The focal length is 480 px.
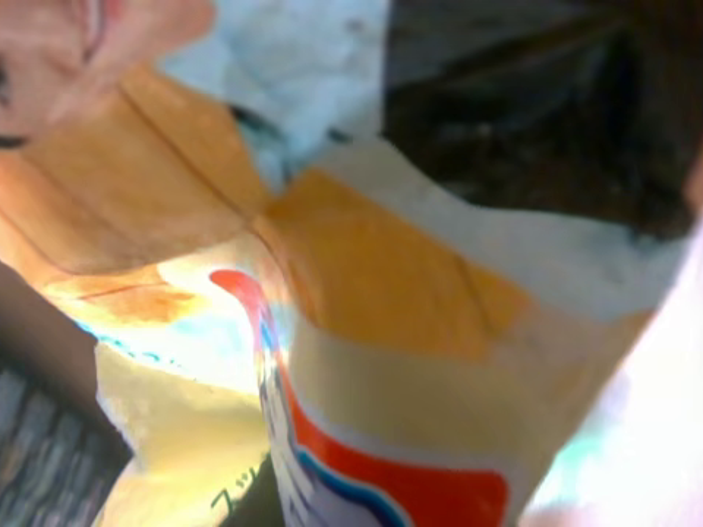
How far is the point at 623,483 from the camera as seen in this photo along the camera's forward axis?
226 millimetres

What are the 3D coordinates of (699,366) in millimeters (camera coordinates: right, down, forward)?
(119, 35, 162)

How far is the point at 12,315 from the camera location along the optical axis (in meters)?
0.333

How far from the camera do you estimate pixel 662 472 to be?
0.211m

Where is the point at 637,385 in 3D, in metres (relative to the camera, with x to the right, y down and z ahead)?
(0.107, 0.046, 0.178)

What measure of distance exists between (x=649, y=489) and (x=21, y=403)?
1.581 ft

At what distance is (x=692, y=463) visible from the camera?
20.0 cm

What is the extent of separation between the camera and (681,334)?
6.10 inches

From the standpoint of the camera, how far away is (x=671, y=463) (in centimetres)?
20.4

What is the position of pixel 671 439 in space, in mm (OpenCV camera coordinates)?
(131, 72, 194)

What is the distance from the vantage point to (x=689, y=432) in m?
0.187

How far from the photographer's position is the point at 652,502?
22.9cm

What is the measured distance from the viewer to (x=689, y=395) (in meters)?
0.173
